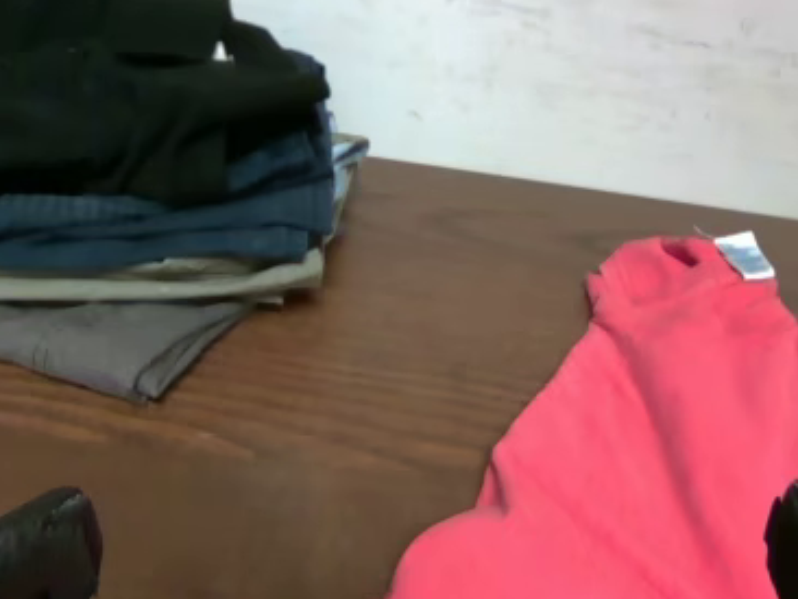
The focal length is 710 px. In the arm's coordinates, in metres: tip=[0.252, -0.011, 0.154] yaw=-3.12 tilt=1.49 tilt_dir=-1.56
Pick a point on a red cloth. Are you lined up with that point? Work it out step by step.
Red cloth: at (598, 565)
Spot straight below the gripper: below the image
Error right in the image ≈ 0.098 m
Error up in the image ≈ 0.121 m
Image right, in the arm's axes = (cos(yaw), sin(yaw)) = (cos(-3.12), sin(-3.12)) = (-1.000, -0.022)
Image up, in the arm's axes = (-sin(yaw), cos(yaw)) = (0.022, -1.000)
Move = error right × image right + error up × image up = 0.098 × (-1.000, -0.022) + 0.121 × (0.022, -1.000) = (-0.095, -0.123) m
New position = tip + move = (0.252, -0.011) + (-0.095, -0.123) = (0.157, -0.134) m
Distance to move = √((-0.095)² + (-0.123)²) = 0.155 m
Lined up (within 0.02 m)? 0.155 ≥ 0.02, so no
